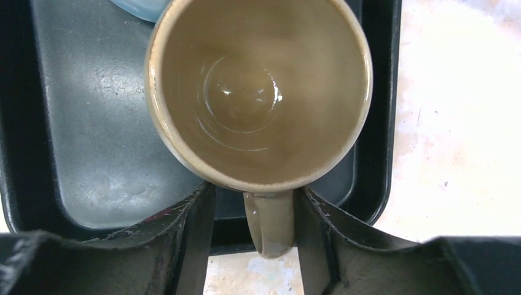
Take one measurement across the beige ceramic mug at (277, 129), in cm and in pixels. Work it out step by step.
Real span ≈ 7.9 cm
Opposite edges: (156, 129), (360, 129)
Span in pixels = 360 - 156 = 204 px
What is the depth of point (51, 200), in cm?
16.8
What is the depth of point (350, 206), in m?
0.205
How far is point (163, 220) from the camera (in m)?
0.088
